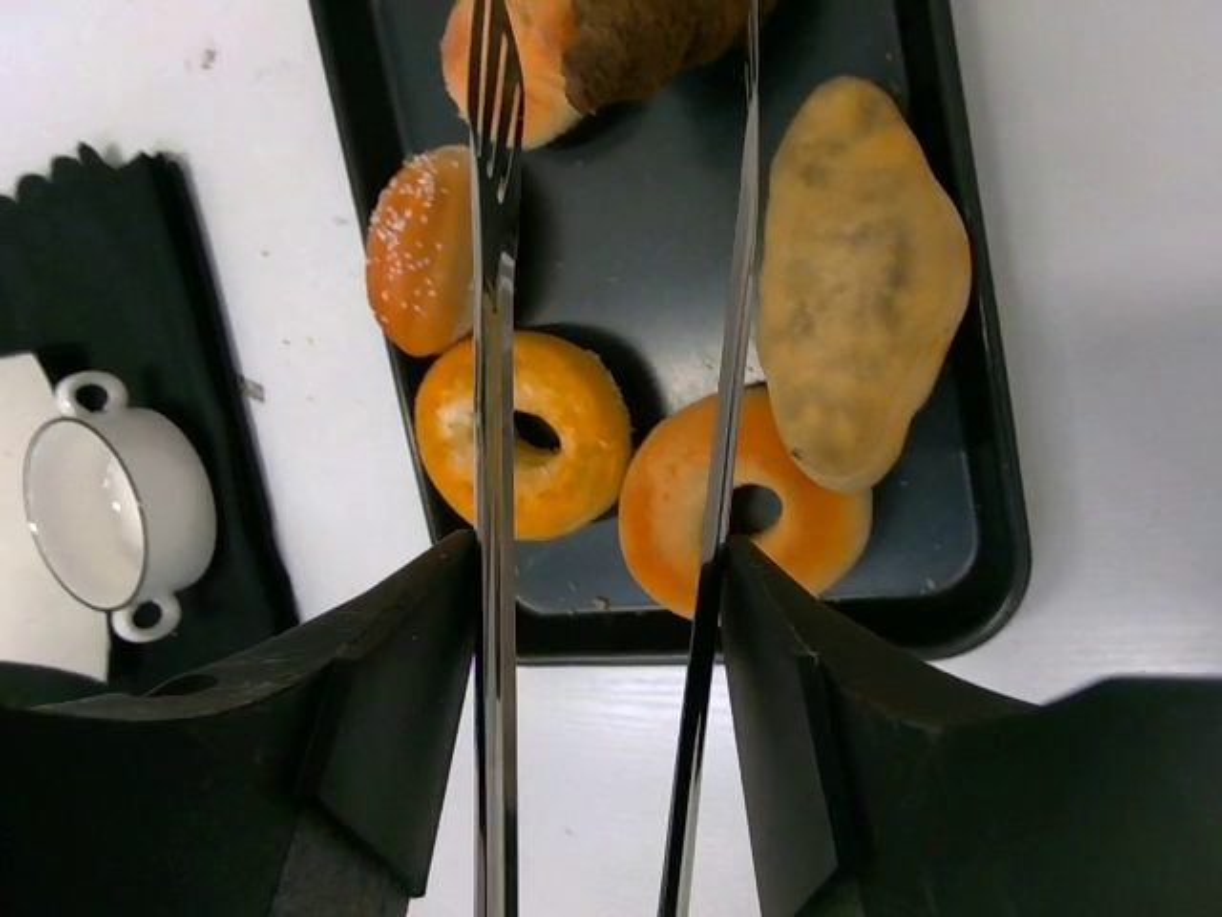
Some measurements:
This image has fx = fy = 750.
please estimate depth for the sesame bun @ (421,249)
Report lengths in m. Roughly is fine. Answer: about 0.28 m
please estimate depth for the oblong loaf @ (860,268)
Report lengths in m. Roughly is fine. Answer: about 0.22 m
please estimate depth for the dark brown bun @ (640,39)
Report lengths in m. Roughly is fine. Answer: about 0.23 m
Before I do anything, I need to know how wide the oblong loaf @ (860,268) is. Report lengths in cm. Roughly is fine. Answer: about 6 cm
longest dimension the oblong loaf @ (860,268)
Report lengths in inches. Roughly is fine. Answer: about 5 in
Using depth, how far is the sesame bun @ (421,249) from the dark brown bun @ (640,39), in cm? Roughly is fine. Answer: about 11 cm
